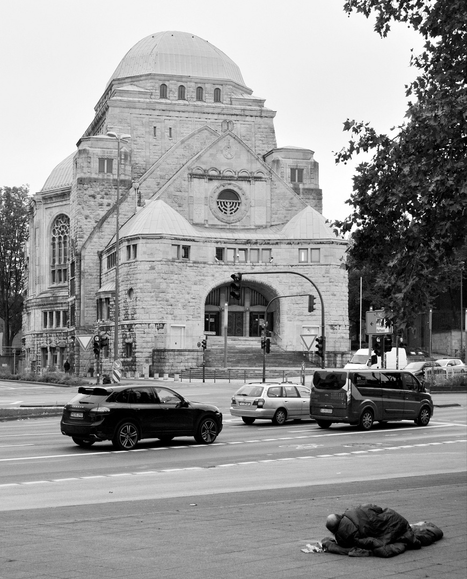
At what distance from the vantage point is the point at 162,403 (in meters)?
20.2

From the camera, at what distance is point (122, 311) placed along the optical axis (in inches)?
2598

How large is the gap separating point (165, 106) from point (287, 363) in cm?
2882

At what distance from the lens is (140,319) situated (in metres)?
63.9

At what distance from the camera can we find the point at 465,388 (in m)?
48.6

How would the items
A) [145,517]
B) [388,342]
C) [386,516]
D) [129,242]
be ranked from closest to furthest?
[386,516], [145,517], [388,342], [129,242]

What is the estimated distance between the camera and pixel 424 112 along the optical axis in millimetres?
13492

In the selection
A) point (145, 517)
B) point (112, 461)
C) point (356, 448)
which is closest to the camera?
point (145, 517)

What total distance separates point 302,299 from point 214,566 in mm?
60563

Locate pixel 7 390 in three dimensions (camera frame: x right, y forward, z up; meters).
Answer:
(-12.58, 48.94, -5.61)

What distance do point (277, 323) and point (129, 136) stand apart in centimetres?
2066

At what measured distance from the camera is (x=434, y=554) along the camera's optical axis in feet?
26.6

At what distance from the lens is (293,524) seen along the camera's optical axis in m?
9.80

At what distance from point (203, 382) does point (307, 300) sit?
16.7 meters

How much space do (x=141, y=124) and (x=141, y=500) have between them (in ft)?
226

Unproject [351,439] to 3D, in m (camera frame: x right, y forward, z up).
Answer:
(3.02, 22.39, -3.84)

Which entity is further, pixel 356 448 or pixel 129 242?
pixel 129 242

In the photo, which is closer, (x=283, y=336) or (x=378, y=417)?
(x=378, y=417)

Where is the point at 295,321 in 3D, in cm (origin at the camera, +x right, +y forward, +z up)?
(479, 6781, -247)

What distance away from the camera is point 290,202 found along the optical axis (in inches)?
2832

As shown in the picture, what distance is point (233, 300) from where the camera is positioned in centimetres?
6988

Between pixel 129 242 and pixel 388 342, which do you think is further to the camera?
pixel 129 242

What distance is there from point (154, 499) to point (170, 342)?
169 feet
